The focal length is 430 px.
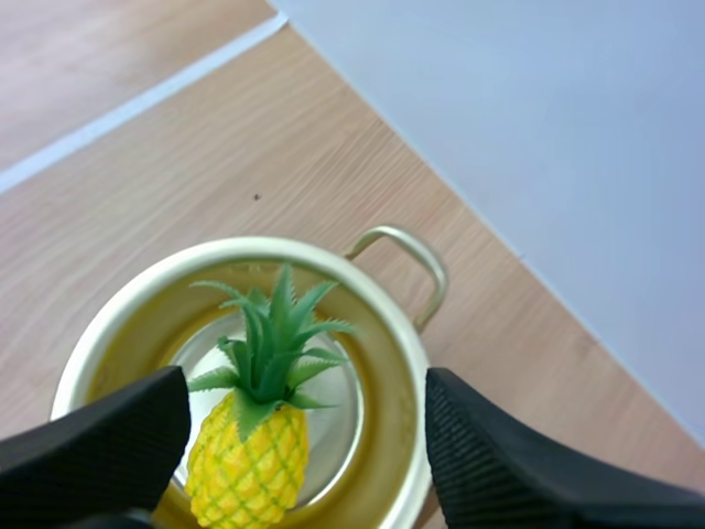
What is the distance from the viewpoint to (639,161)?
0.704 feet

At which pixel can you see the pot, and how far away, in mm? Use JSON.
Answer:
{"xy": [407, 343], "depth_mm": 204}

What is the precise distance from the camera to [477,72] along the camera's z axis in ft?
0.836

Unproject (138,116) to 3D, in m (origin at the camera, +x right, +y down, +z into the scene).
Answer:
(-0.153, -0.108, 0.298)

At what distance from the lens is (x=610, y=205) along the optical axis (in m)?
0.234

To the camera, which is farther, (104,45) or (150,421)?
(104,45)

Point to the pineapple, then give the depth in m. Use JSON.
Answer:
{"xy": [250, 452], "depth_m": 0.175}

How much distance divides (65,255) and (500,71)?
0.285 meters

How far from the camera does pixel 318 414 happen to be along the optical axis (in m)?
0.252

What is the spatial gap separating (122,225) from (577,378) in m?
0.324

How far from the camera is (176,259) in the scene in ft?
0.662

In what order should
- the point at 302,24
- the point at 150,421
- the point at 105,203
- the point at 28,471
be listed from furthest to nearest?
the point at 302,24 > the point at 105,203 > the point at 150,421 > the point at 28,471

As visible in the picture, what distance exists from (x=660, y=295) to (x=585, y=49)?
0.474 ft

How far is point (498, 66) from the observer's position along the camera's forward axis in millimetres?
245

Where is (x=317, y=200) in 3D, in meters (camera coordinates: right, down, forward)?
(-0.027, -0.049, 0.303)

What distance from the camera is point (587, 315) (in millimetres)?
304

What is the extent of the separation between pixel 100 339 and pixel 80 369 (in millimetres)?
14

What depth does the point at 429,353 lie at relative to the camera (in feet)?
0.931

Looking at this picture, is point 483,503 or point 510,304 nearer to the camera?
point 483,503
